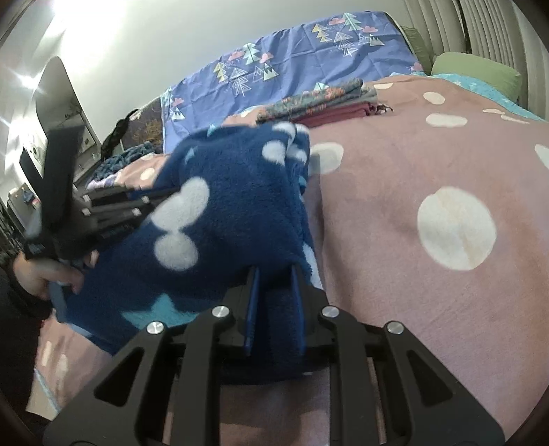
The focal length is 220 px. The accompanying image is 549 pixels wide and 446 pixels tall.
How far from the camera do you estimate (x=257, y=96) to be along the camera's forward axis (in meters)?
0.993

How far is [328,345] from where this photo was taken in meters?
0.064

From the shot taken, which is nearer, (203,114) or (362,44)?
(362,44)

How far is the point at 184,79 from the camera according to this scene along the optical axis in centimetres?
104.1

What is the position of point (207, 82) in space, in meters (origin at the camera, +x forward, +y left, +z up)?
(1.021, 0.392, 0.818)

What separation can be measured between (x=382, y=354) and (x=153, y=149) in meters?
1.504

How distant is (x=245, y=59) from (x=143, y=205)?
1188mm

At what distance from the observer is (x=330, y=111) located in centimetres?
37.5

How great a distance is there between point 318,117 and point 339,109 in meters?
0.047

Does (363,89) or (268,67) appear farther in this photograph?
(268,67)

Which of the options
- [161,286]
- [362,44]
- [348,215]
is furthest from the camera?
[362,44]

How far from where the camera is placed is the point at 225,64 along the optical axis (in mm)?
958

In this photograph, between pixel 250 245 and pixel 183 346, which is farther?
pixel 250 245

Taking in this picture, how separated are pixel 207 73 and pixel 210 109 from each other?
0.790ft

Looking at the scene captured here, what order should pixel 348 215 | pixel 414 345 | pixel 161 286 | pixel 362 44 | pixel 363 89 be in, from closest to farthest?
1. pixel 414 345
2. pixel 161 286
3. pixel 348 215
4. pixel 363 89
5. pixel 362 44

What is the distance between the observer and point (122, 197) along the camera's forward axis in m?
0.153

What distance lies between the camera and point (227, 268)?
0.359 feet

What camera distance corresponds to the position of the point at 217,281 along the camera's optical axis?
0.360ft

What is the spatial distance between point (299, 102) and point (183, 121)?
39.95 inches

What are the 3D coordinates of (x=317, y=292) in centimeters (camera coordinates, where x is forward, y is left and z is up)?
(9.3, -2.0, -3.2)

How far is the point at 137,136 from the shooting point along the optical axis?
48.68 inches

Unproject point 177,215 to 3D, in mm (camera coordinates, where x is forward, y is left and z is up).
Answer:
(114, 55, 4)

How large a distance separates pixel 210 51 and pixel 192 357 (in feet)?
4.866
